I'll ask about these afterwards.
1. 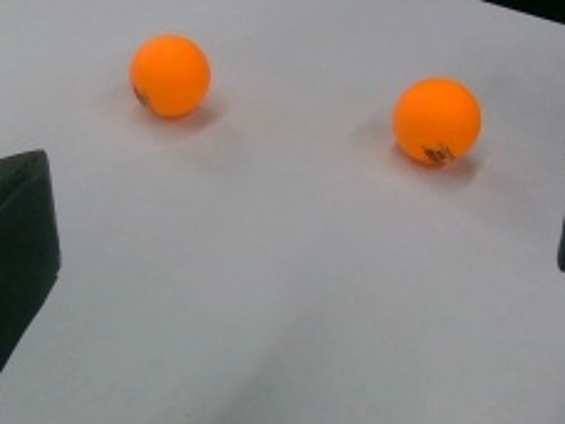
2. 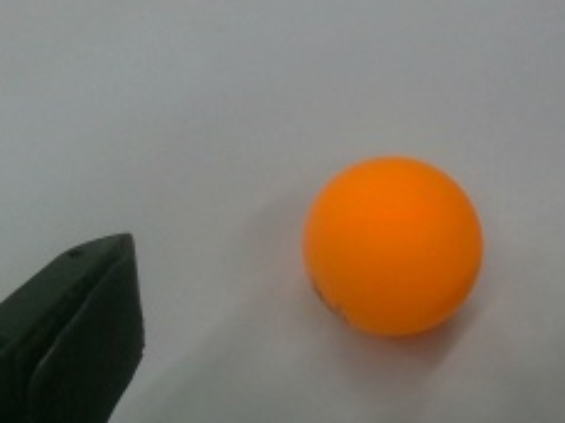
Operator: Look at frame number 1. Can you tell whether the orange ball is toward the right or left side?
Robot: left
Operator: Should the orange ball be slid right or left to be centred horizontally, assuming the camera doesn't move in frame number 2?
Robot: left
